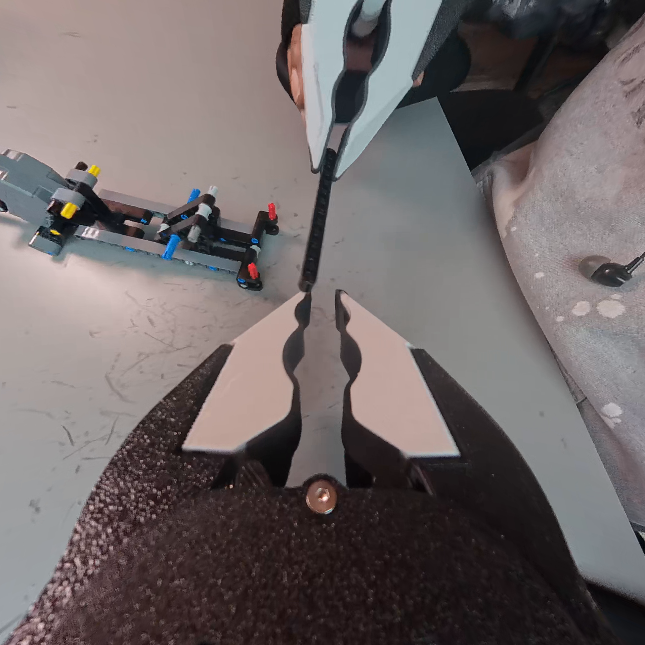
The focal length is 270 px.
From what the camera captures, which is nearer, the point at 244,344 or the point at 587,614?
the point at 587,614

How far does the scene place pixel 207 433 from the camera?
0.220ft

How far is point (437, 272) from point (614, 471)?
0.502ft

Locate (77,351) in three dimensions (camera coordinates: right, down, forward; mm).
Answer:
(-158, 19, 174)

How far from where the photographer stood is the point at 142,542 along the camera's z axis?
4.6cm

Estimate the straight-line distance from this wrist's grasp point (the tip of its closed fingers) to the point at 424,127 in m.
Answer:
0.211

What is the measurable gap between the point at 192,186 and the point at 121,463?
0.225 metres

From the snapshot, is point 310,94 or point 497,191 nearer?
point 310,94

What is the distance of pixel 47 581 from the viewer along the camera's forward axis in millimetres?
134

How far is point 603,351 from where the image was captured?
0.148 m

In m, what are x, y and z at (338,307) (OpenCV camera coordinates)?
(0.007, -0.007, 0.127)

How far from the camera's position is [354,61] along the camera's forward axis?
201 millimetres

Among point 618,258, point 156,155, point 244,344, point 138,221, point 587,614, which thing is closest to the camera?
point 587,614

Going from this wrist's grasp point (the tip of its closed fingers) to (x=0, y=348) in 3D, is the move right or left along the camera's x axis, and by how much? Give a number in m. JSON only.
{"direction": "left", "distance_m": 0.207}

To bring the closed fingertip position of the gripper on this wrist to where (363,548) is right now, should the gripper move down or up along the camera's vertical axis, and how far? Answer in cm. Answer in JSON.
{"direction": "down", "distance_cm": 5.2}

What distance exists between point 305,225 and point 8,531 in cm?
24.8

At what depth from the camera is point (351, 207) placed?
0.216m

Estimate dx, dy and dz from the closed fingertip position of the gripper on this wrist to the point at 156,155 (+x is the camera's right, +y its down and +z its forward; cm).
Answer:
(-14.3, -12.9, 8.0)

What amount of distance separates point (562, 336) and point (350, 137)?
168 millimetres

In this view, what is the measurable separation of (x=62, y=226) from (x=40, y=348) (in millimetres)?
82

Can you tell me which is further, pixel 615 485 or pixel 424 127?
pixel 424 127

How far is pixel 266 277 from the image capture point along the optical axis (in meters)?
0.194

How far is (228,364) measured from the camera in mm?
88

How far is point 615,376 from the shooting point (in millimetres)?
147

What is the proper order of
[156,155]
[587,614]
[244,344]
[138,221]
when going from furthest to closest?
1. [156,155]
2. [138,221]
3. [244,344]
4. [587,614]

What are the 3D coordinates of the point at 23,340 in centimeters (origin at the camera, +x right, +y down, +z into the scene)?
(-19.5, 1.2, 17.6)

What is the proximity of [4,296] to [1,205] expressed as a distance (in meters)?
0.060
